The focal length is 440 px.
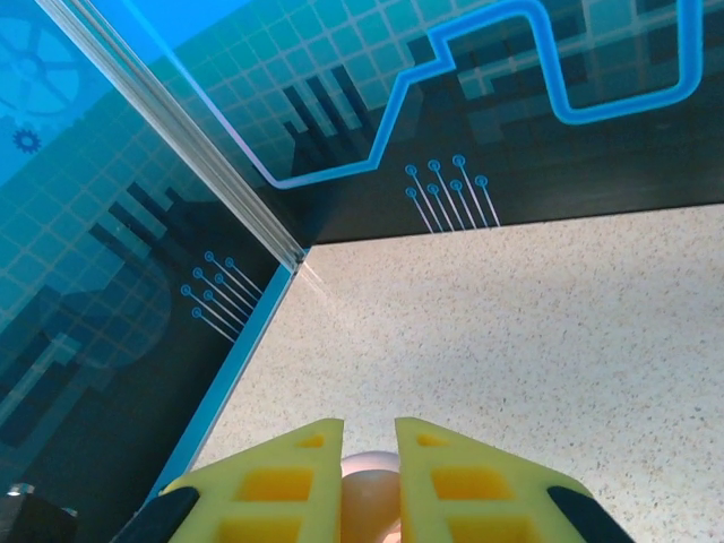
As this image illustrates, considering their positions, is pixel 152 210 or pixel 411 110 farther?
pixel 152 210

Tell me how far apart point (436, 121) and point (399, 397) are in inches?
13.73

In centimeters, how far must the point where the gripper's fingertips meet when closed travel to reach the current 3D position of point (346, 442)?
48.3

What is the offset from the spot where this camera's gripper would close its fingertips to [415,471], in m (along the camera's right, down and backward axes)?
(0.007, -0.005, 0.026)

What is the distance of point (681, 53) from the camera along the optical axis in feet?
1.329

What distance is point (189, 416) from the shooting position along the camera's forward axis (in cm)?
73.5

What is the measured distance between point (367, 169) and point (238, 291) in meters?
0.343

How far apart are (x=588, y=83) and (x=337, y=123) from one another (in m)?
0.316

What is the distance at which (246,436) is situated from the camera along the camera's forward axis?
0.635 m

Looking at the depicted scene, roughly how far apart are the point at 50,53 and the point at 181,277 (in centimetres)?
35.5

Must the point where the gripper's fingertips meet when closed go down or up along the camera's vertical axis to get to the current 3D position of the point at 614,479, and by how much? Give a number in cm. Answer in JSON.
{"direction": "down", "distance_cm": 14.4}

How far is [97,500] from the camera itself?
2.029ft

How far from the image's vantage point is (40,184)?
1.890 feet

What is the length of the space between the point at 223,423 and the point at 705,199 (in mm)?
706

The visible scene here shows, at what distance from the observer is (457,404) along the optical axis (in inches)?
19.86

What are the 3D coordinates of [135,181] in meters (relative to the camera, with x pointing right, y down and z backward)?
(-0.351, -0.145, -0.676)

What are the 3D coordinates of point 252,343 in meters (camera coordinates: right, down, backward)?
(-0.196, 0.119, -0.783)

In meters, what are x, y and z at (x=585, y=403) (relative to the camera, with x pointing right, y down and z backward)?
(0.220, 0.126, -0.437)

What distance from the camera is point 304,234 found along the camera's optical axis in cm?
86.6

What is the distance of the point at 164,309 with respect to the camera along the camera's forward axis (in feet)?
2.321

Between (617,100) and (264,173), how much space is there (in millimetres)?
533

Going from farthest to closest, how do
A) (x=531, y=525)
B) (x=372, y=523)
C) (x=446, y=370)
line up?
(x=446, y=370) > (x=372, y=523) > (x=531, y=525)

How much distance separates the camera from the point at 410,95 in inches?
21.36

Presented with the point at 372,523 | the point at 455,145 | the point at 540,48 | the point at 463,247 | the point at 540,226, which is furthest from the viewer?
the point at 463,247

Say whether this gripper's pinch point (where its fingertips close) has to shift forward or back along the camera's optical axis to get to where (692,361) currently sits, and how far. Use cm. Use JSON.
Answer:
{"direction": "forward", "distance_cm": 32.0}

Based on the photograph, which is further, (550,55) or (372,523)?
(550,55)

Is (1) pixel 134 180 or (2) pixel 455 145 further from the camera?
(1) pixel 134 180
